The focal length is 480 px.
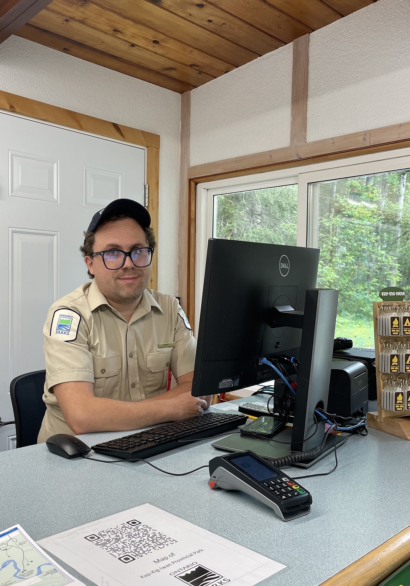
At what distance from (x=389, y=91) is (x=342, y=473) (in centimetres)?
173

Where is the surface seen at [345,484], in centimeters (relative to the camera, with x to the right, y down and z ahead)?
(30, 40, 101)

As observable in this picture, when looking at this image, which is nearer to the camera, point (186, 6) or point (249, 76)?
point (186, 6)

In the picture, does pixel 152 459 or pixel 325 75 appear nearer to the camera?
pixel 152 459

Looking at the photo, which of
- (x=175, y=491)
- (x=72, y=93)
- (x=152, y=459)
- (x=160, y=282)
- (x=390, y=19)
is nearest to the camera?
(x=175, y=491)

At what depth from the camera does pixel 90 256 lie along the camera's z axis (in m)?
1.82

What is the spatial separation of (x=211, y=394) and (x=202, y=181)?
2144mm

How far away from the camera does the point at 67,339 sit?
154 centimetres

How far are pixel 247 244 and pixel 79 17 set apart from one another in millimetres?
1699

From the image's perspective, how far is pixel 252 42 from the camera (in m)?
2.49

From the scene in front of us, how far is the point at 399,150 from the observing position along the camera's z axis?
83.7 inches

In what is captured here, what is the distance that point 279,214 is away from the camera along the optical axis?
277 centimetres

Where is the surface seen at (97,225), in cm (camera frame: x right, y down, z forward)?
(-40, -25, 179)

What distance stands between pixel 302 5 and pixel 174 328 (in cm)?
154

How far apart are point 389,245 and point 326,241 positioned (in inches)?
13.6

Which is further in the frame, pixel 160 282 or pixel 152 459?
pixel 160 282

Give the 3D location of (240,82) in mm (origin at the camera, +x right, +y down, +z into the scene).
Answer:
(206, -1210, 2770)

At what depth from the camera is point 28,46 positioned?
7.89 ft

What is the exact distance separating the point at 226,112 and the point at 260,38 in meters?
0.49

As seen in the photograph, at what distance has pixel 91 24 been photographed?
2.28 meters

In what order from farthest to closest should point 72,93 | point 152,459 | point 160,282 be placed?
1. point 160,282
2. point 72,93
3. point 152,459

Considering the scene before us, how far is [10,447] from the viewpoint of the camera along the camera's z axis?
92.8 inches

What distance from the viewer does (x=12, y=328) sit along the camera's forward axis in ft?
7.83
